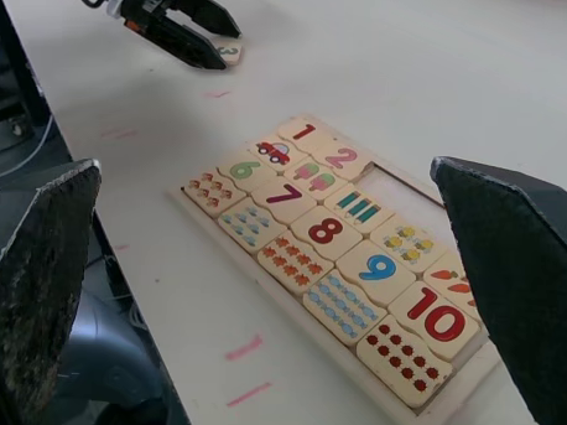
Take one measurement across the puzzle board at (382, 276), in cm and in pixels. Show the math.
Actual size ≈ 19.8 cm
Edges: (251, 142), (483, 378)
Size in pixels = √((483 − 251)² + (378 − 142)²) = 331 px
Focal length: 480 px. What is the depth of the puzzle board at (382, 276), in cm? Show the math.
Depth = focal length × actual size / size in pixels = 480 × 19.8 / 331 = 28.7 cm
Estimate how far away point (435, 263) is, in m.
0.262
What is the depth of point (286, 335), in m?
0.241
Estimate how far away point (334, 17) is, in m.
0.504
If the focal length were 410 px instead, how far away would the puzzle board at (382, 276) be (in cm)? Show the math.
Depth = focal length × actual size / size in pixels = 410 × 19.8 / 331 = 24.5 cm
